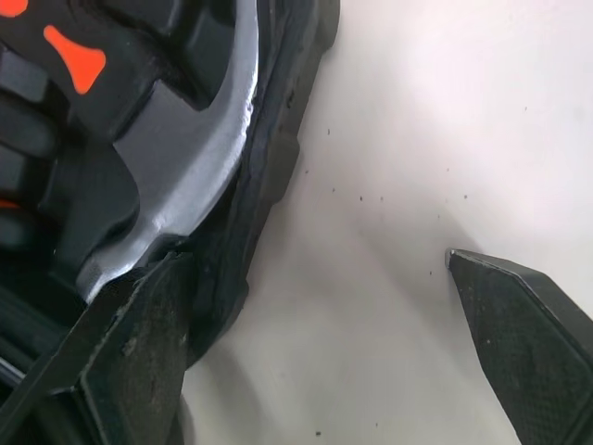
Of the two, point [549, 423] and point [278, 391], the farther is point [278, 391].
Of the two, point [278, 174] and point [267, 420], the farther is point [267, 420].
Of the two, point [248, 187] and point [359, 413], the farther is point [359, 413].
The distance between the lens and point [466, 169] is 3.8 inches.
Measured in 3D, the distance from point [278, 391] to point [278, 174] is 2.6 inches.
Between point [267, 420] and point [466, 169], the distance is 3.7 inches.
